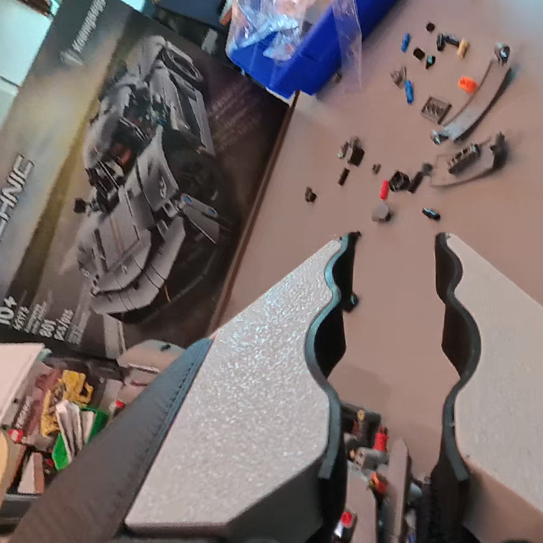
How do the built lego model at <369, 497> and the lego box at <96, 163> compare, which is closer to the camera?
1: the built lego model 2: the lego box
1
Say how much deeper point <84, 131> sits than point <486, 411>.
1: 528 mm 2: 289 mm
1
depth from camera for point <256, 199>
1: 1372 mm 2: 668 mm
2
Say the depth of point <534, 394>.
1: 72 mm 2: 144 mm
1
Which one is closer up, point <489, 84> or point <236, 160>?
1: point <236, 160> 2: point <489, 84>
2
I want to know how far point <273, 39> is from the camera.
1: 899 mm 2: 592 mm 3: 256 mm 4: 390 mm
2
